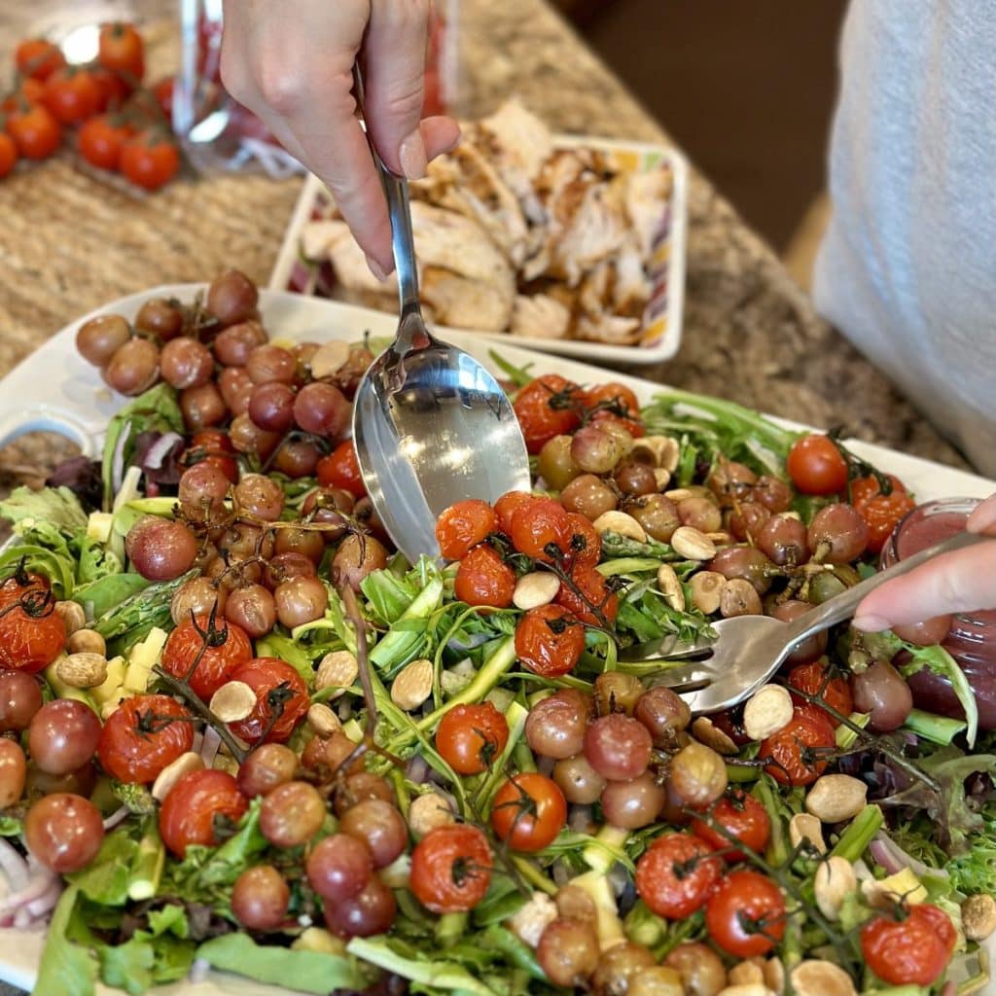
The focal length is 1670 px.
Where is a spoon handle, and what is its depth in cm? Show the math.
Location: (397, 220)
Edges: (359, 67), (409, 345)
Size in the image = sqrt((409 - 359)**2 + (345 - 67)**2) = 282 px
Actual size ~ 10.3 cm
Distance from the camera = focal length * actual size / size in the image = 1670 * 10.3 / 282 = 61.0 cm
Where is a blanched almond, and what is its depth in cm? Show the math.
Location: (835, 798)
Edges: (805, 802), (868, 791)
Size in the image = sqrt((868 - 805)**2 + (802 - 791)**2) = 64 px
Actual size ~ 2.1 cm
Distance from the camera = focal length * actual size / size in the image = 1670 * 2.1 / 64 = 54.8 cm
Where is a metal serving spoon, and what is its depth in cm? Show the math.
Location: (428, 411)
Edges: (357, 73), (437, 554)
Size in the image = sqrt((437 - 357)**2 + (554 - 73)**2) = 488 px
Actual size ~ 18.5 cm
Distance from the camera = focal length * actual size / size in the image = 1670 * 18.5 / 488 = 63.3 cm
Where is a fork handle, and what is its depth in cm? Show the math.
Location: (869, 586)
Edges: (785, 637), (978, 534)
Size in the image = sqrt((978 - 785)**2 + (637 - 534)**2) = 219 px
Actual size ~ 7.3 cm
Distance from the camera = focal length * actual size / size in the image = 1670 * 7.3 / 219 = 55.7 cm
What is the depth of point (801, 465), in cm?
66.3
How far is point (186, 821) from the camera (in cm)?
53.1
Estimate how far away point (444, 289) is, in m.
0.760
